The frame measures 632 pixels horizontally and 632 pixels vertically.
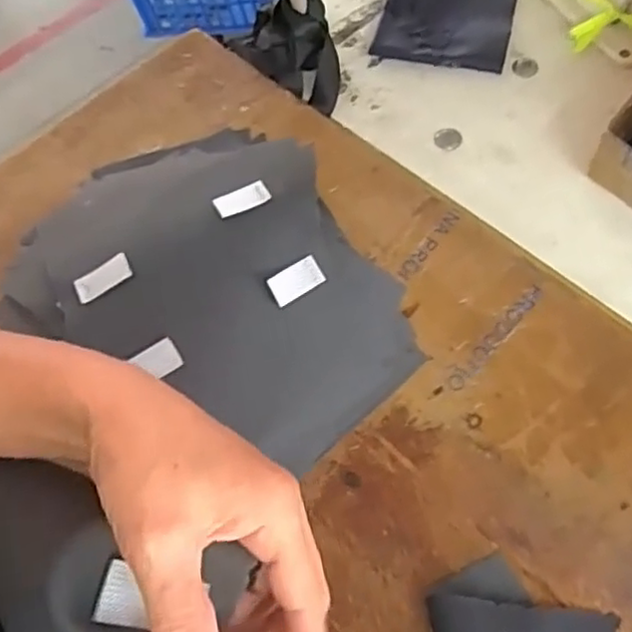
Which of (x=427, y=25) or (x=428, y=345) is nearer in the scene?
(x=428, y=345)

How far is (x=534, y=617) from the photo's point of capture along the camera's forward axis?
0.393 meters

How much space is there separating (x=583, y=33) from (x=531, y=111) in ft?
0.358

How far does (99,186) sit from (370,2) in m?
0.349

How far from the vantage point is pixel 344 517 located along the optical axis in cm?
44.8

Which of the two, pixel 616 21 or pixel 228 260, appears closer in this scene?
pixel 228 260

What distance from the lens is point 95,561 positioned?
0.248 m

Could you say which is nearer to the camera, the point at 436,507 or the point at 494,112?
the point at 436,507

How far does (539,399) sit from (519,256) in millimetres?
118

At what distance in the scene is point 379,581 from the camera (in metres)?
0.430

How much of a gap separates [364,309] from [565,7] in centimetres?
41.6

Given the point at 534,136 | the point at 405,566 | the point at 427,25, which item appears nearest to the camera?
the point at 405,566

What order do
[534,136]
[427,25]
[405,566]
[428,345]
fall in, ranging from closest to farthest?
[405,566] → [428,345] → [534,136] → [427,25]

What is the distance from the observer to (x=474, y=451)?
454 millimetres

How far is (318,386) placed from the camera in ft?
1.509

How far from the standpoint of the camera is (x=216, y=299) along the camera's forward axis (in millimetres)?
437

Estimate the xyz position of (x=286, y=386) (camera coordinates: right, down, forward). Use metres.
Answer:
(-0.019, 0.046, 0.453)

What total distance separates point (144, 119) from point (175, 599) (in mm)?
509

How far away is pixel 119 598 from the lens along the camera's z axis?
0.248 metres

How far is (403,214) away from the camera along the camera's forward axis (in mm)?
538

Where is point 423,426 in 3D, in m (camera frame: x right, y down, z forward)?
(0.076, 0.077, 0.467)

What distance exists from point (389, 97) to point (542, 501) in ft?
1.274

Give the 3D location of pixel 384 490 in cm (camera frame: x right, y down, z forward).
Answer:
(4.7, 11.7, 45.4)
